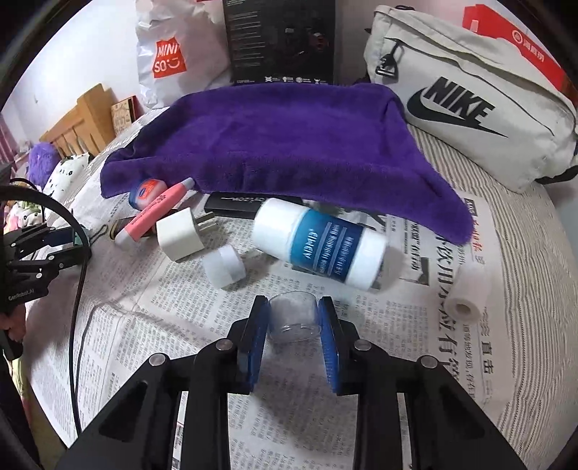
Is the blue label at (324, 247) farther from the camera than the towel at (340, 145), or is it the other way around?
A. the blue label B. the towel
B
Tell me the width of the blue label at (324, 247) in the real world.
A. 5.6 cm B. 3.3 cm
B
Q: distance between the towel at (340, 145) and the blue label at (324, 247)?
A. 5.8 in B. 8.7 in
A
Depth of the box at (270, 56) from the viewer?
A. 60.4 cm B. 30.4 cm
B
